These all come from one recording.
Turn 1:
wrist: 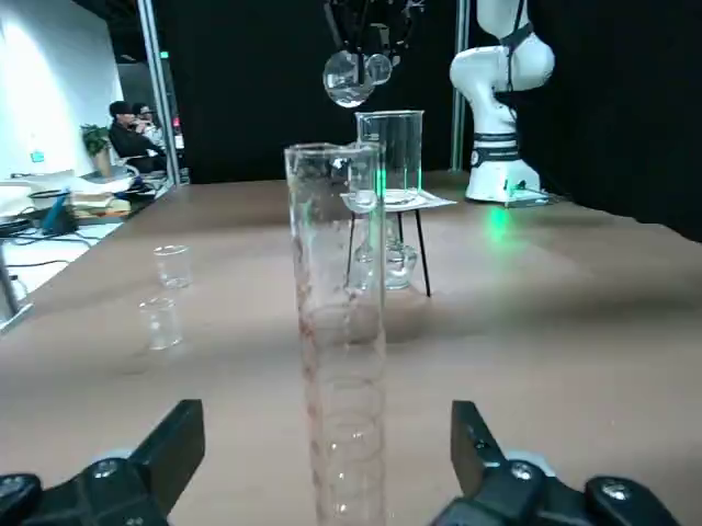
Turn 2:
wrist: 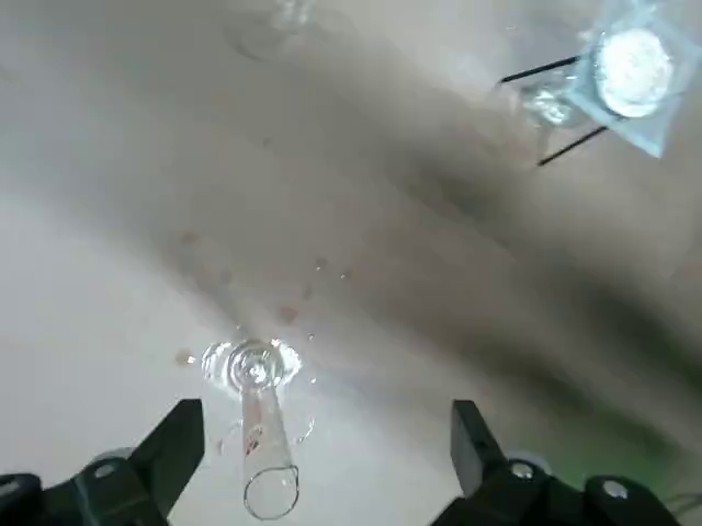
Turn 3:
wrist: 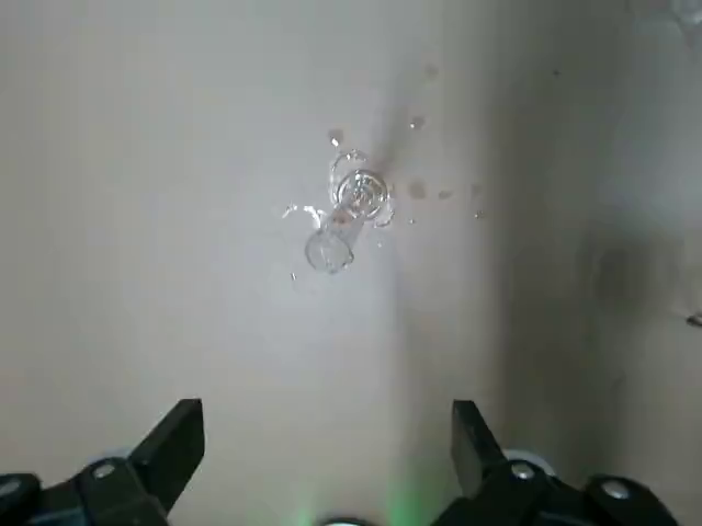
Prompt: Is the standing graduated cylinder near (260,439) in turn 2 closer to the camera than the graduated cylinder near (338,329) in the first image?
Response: no

